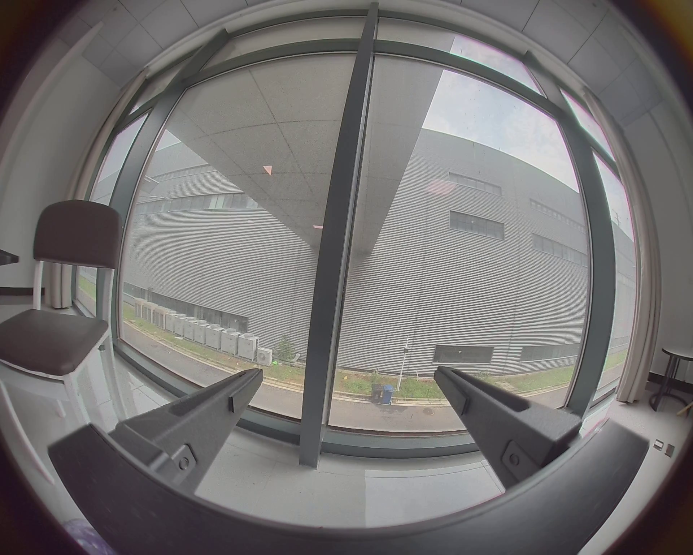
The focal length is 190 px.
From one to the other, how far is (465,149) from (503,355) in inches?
32.41

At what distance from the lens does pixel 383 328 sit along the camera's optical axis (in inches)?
24.33

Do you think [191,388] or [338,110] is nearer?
[338,110]

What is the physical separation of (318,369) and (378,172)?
26.51 inches

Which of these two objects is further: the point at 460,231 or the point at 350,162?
the point at 460,231

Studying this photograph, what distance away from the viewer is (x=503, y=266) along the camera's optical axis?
0.566 meters

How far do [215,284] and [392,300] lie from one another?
2.289 feet

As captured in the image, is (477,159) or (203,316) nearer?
(477,159)

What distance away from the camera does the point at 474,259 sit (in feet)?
1.906

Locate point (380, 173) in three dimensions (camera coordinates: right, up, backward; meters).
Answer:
(0.132, 0.375, -0.612)

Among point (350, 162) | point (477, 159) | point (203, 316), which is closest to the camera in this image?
point (350, 162)

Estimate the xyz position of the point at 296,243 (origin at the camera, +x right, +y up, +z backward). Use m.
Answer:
(-0.170, 0.123, -0.652)

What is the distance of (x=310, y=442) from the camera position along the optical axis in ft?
1.612

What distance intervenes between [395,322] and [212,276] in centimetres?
73.9

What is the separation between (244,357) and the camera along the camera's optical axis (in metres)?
0.678

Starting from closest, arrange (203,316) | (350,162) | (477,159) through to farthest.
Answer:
(350,162) → (477,159) → (203,316)

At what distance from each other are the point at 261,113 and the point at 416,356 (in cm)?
106.7

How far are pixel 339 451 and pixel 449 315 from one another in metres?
0.632

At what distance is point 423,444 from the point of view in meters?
0.516

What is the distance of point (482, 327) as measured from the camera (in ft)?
1.894

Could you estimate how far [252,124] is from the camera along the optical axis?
55.2cm

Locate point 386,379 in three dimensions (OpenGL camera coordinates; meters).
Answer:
(0.150, -0.362, -0.618)

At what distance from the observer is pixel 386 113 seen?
22.57 inches
